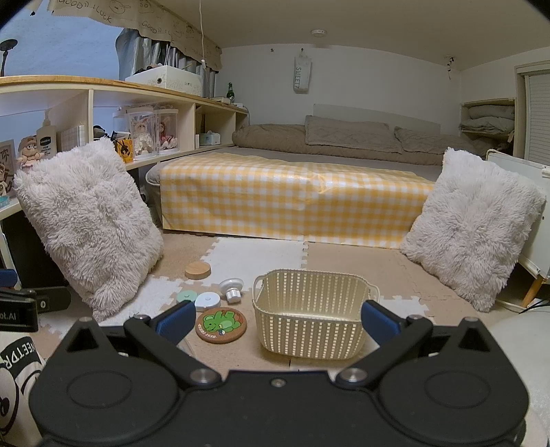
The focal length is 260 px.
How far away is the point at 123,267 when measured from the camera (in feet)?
1.55

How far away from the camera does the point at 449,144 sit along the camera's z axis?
1.64 m

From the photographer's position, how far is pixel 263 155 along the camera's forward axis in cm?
166.2

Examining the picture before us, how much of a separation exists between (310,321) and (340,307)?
0.15m

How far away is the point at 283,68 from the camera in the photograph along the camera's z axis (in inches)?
71.88

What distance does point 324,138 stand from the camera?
1727 mm

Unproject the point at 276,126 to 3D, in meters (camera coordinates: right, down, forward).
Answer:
(-0.035, -0.876, 1.863)

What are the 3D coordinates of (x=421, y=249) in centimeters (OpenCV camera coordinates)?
(39.8, 3.1, 65.1)

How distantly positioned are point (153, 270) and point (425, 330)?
678 mm

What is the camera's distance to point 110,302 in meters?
0.43

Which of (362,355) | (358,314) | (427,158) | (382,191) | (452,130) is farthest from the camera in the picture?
(452,130)

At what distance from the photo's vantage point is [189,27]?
1215 mm

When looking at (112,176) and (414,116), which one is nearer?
(112,176)

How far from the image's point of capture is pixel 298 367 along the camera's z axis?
0.37m

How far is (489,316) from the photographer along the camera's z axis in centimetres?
43.8

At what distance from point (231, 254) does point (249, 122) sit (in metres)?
1.67

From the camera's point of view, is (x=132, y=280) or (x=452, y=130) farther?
(x=452, y=130)

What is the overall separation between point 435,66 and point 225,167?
2.17m

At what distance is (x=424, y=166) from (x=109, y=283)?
1920 mm

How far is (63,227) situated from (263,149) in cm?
158.8

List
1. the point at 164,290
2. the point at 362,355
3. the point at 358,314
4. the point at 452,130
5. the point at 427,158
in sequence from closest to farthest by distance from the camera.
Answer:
1. the point at 362,355
2. the point at 358,314
3. the point at 164,290
4. the point at 427,158
5. the point at 452,130

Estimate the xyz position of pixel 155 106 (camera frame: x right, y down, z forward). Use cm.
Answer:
(-53.6, -55.9, 88.7)

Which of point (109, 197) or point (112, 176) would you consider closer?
point (109, 197)
